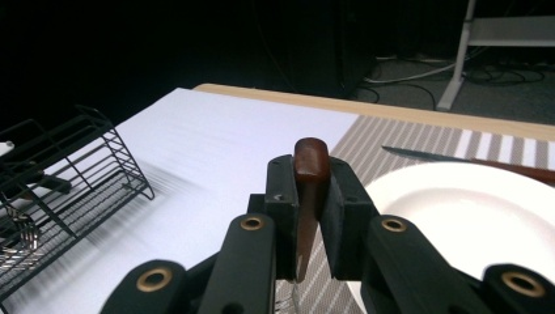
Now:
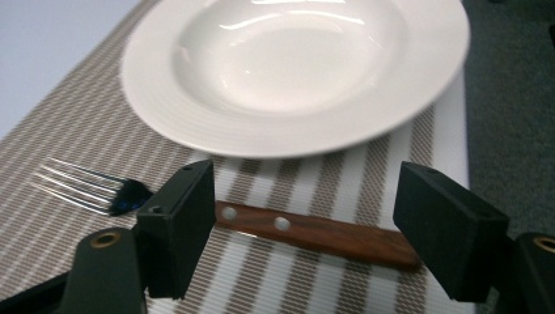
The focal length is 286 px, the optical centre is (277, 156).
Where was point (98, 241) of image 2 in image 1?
on the gripper
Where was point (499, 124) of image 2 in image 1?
out of view
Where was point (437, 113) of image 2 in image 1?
out of view
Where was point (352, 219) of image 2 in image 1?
out of view
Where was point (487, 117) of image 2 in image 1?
out of view
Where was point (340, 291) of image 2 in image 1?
out of view
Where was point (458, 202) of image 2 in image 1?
on the gripper
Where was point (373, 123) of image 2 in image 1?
out of view
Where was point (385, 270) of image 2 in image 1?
out of view
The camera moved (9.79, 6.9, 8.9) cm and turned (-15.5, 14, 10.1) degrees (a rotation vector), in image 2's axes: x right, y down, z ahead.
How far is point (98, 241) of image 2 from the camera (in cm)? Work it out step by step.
Match in image 1: it moves with the camera, so can't triangulate
Estimated depth: about 6.2 cm
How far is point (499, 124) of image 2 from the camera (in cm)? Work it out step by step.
Match in image 1: out of view, so can't triangulate
Estimated depth: about 99.4 cm
